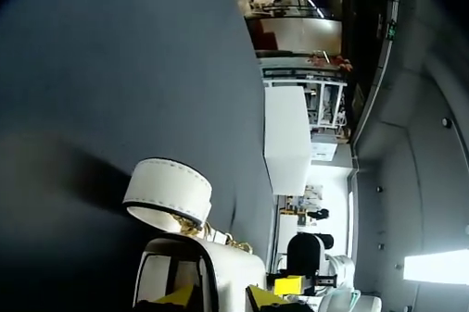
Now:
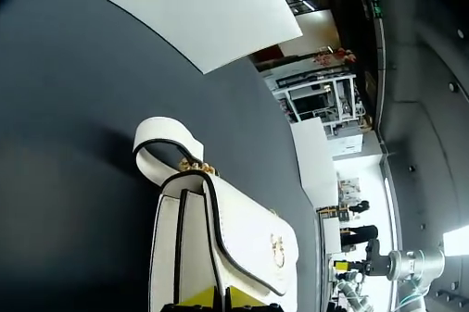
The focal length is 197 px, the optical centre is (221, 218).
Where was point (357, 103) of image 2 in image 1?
[340, 112]
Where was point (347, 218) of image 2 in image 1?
[303, 223]
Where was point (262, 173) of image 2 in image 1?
[197, 69]
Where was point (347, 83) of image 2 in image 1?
[335, 90]
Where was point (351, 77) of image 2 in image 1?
[342, 85]
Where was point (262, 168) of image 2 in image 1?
[200, 65]
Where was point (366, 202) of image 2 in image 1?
[326, 211]
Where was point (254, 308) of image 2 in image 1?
on the gripper
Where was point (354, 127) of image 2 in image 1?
[330, 135]
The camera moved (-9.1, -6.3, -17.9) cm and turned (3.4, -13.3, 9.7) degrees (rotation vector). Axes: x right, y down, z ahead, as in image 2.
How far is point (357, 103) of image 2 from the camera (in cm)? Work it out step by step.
Same point in image 1: (340, 112)
Lens distortion: too large to triangulate
Depth by eye ≈ 255.5 cm
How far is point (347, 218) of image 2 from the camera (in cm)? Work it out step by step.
Same point in image 1: (303, 223)
Lens distortion: too large to triangulate
Depth by eye ≈ 426.9 cm
